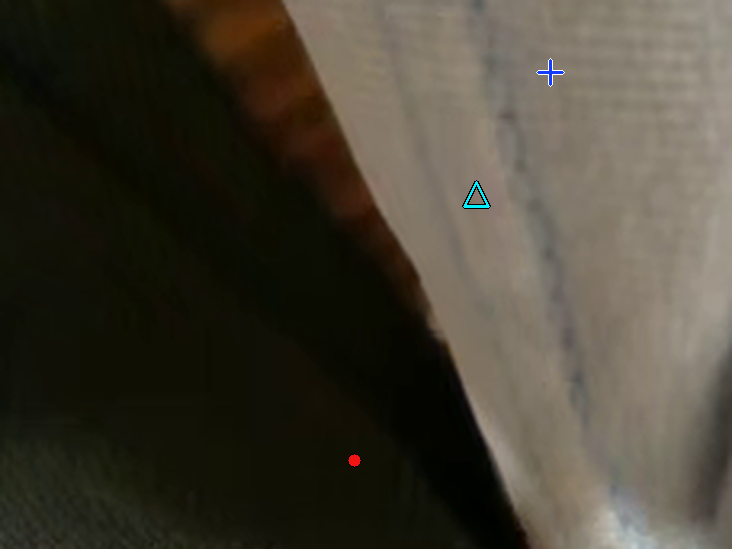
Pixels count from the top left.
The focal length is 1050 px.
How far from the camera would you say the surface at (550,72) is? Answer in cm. 5.5 centimeters
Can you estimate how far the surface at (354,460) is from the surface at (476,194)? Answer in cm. 2.5 centimeters
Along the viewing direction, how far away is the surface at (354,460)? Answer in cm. 7.7 centimeters
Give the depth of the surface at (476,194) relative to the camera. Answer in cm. 6.2 centimeters
